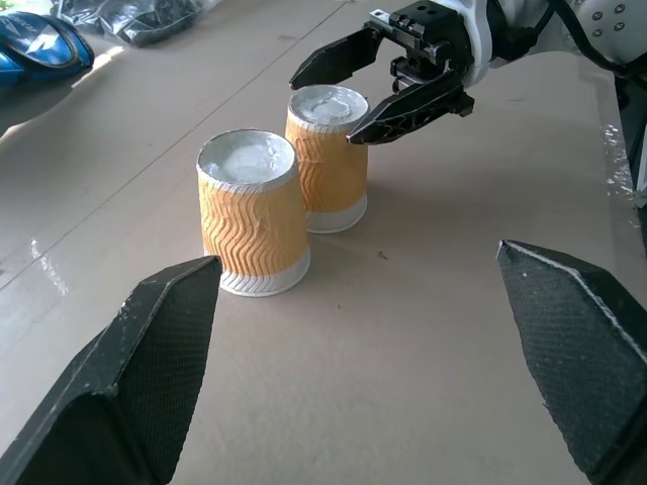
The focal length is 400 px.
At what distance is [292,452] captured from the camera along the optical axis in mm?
188

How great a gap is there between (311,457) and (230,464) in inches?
1.48

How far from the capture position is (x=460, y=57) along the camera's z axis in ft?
0.804

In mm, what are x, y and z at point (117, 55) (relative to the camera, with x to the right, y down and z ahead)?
(-240, -222, 463)

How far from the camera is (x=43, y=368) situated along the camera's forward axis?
209 millimetres

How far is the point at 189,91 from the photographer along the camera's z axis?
16.25 inches

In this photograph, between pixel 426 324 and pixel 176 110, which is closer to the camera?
pixel 426 324

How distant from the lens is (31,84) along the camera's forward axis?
40.4 centimetres

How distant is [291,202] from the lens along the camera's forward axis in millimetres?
223

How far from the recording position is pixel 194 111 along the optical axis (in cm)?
38.8

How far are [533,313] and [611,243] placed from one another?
0.880 ft

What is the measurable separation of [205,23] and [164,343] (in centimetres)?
57.2

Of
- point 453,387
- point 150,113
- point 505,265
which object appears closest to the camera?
point 505,265

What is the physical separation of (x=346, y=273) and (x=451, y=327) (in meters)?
0.073

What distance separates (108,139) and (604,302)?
1.259ft

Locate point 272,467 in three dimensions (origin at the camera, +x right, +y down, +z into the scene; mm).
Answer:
(-23, 104, 183)

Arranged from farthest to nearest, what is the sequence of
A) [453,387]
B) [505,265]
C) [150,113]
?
[150,113], [453,387], [505,265]

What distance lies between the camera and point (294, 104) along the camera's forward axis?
252 millimetres

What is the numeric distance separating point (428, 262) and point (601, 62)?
0.179 meters

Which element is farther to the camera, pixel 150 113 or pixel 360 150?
pixel 150 113

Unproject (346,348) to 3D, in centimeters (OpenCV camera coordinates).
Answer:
(1.3, 6.0, 22.7)

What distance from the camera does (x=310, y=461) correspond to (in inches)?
7.33

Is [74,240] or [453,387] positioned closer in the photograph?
[453,387]
